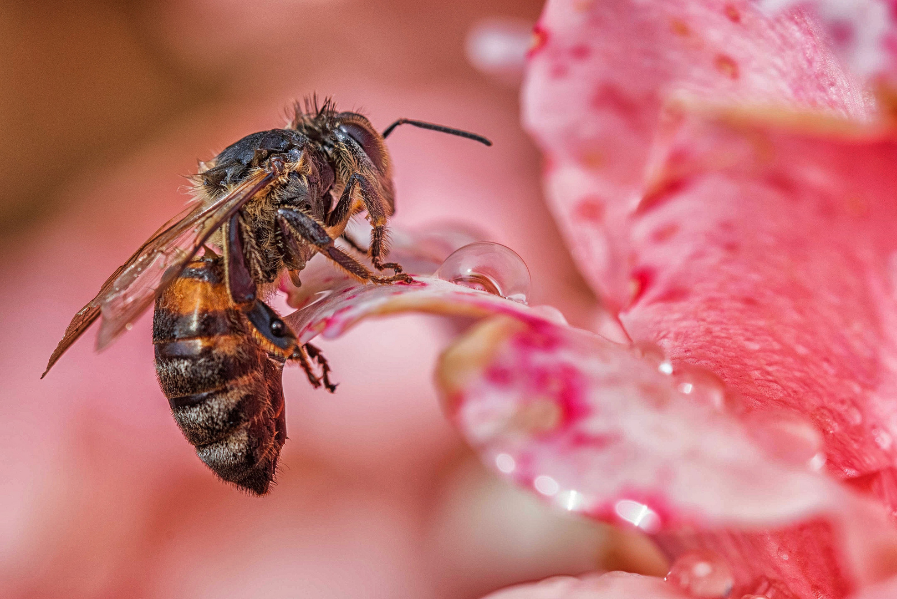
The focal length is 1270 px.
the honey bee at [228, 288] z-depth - 4.0 centimeters
